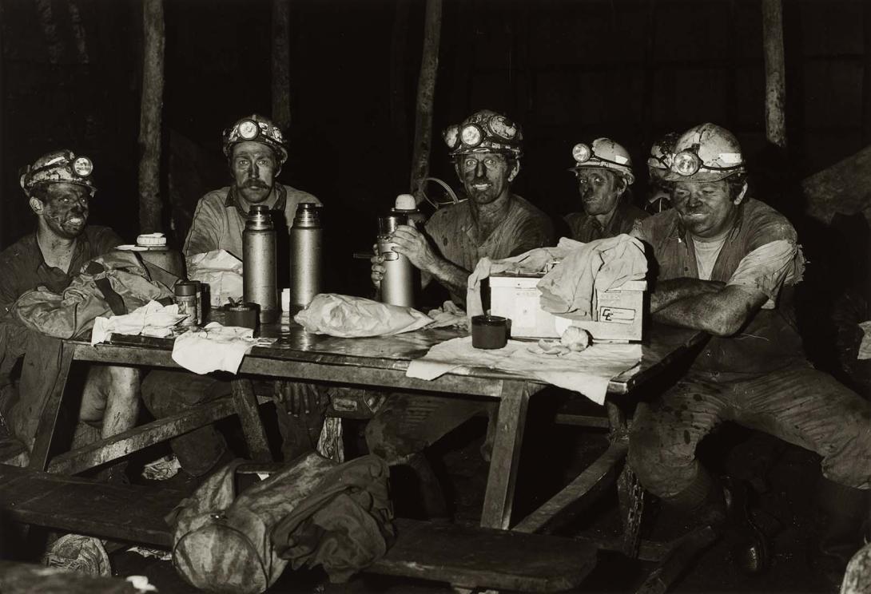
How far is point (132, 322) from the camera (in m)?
3.873
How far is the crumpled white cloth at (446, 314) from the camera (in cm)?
415.2
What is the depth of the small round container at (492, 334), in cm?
352.0
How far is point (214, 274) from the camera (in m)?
4.543
